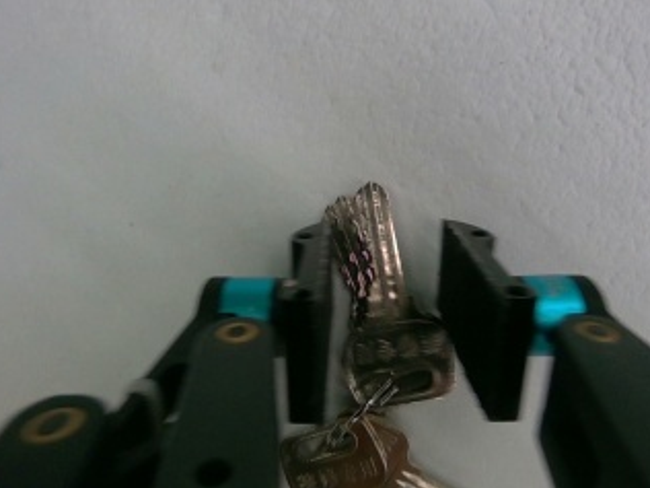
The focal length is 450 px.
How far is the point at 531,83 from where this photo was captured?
4.24 inches

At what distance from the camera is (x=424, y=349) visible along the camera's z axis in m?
0.096

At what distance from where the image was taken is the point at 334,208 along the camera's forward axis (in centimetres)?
10.6

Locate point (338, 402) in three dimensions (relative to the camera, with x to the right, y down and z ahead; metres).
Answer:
(0.003, 0.039, 0.110)

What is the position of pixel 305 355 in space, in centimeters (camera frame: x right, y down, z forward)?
(-0.3, 1.8, 7.4)

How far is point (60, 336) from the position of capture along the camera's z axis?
0.123m

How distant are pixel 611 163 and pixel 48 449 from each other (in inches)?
4.88

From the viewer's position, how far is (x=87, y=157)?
11.6cm

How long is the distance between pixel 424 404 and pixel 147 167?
92 mm

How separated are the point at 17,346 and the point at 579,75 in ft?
0.535

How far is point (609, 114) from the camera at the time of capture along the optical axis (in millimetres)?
107

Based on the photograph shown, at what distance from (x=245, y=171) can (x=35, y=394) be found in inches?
3.33

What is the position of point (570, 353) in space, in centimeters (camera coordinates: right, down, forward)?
(3.5, 1.6, 6.2)

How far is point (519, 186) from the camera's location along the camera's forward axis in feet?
0.357

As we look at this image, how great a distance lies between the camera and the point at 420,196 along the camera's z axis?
110mm

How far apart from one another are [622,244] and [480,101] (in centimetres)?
5.0

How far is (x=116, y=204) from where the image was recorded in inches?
4.58

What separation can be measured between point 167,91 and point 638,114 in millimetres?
117
